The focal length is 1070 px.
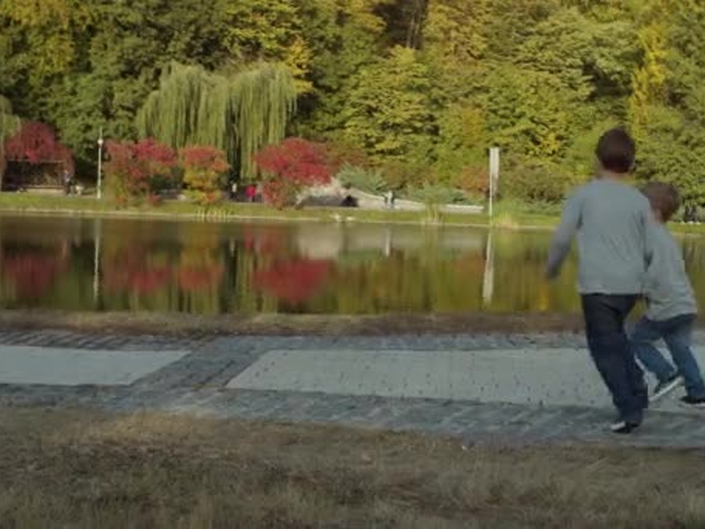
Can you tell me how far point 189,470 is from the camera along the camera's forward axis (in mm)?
4168

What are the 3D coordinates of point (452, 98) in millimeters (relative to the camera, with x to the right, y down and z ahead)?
(4387, -7313, 46911)

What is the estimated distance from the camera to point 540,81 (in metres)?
45.9

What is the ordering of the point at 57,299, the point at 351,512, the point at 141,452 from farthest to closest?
the point at 57,299
the point at 141,452
the point at 351,512

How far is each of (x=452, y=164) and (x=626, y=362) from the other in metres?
41.1

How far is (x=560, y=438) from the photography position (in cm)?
513

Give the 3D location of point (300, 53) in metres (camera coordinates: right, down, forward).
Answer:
(-2.24, -9.14, 46.41)

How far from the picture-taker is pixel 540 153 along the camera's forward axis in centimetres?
4573

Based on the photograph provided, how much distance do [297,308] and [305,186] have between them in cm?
2693

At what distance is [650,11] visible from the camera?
1881 inches

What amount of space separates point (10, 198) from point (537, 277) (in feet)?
78.6

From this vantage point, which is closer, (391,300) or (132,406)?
(132,406)

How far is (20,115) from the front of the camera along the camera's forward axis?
42710 mm

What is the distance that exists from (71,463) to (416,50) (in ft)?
164

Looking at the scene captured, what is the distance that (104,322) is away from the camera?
9279mm

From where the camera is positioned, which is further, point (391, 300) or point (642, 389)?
point (391, 300)

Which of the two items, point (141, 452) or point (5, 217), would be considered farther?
point (5, 217)

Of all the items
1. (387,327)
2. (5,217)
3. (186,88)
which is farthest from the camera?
(186,88)

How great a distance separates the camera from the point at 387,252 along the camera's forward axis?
22144 millimetres

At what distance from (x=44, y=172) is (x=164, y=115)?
6777mm

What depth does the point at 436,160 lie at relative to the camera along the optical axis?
46560mm

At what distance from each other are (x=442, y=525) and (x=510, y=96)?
1710 inches

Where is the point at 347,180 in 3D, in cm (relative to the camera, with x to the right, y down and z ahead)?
(-22, -347, 4403)
